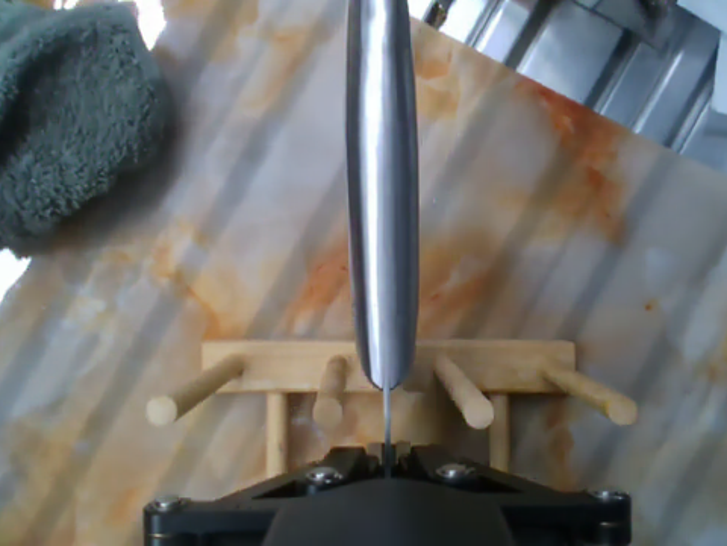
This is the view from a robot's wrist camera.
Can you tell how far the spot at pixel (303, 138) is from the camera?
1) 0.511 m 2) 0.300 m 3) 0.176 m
2)

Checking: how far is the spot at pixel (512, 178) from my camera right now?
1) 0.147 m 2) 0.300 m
2)

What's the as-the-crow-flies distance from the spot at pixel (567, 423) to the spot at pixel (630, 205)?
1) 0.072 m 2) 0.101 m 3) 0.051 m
2)

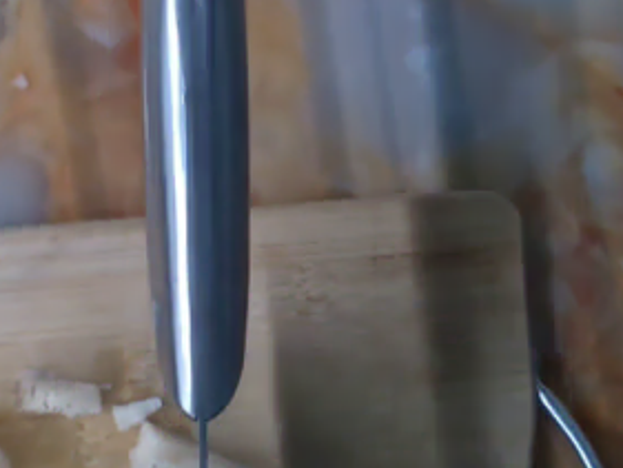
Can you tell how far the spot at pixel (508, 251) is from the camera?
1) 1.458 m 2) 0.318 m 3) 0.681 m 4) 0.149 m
2)

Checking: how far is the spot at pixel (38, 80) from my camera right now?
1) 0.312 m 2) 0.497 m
1)

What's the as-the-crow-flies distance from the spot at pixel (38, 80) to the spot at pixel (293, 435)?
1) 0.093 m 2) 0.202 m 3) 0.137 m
3)

